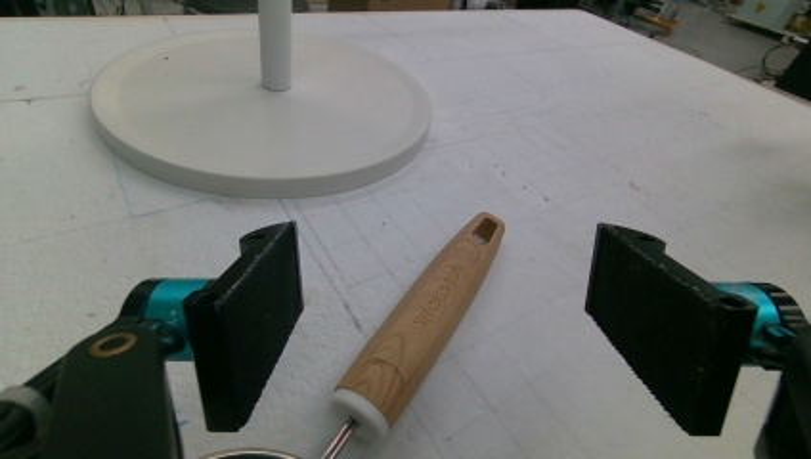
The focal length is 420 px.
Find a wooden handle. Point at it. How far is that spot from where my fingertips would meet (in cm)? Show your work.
Where the fingertips would meet: at (441, 256), depth ~ 11.4 cm
Wooden handle: at (421, 320), depth ~ 15.0 cm
Ahead = object depth - fingertip depth = 15.0 - 11.4 = 3.6 cm
Right of the fingertips ~ -0.4 cm
Down from the fingertips ~ 2.5 cm
Straight-line distance = sqrt(ahead**2 + right**2 + down**2) = sqrt(3.6**2 + (-0.4)**2 + 2.5**2) = 4.4 cm
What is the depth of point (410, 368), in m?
0.137
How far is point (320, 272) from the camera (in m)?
0.183
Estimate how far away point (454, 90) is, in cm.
34.7
